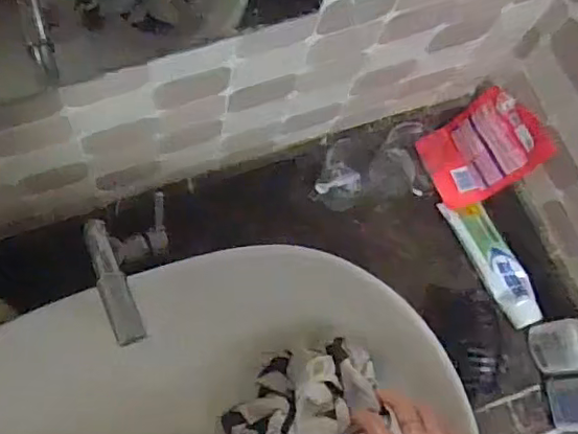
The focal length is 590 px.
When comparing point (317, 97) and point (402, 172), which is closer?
point (317, 97)

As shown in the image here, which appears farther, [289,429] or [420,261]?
[420,261]

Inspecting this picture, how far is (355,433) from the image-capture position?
2.094 ft

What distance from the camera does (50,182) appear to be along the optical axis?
58.6cm

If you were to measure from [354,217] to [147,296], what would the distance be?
0.30 meters

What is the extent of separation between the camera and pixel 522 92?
765 mm

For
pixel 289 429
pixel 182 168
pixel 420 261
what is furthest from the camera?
pixel 420 261

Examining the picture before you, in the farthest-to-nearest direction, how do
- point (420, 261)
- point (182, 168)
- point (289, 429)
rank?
point (420, 261), point (182, 168), point (289, 429)

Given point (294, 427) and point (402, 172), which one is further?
point (402, 172)

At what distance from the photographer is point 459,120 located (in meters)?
0.84

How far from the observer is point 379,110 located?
0.80 meters

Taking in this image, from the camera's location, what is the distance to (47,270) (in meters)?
0.64

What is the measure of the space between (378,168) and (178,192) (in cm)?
26.9

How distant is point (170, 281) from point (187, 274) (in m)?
0.02

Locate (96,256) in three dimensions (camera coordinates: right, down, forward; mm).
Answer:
(-175, 36, 516)

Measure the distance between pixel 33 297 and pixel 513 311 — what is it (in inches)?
23.25

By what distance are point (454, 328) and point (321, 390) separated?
25.1 centimetres

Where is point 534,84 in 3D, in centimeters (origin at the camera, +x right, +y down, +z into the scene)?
(27.1, -15.1, 74.3)

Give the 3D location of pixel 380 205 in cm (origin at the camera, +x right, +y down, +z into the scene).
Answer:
(11.5, -1.5, 82.4)

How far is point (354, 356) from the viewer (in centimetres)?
66.7

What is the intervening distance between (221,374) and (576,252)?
1.449 ft

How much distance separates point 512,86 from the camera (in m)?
0.77

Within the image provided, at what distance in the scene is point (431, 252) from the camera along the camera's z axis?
823 mm
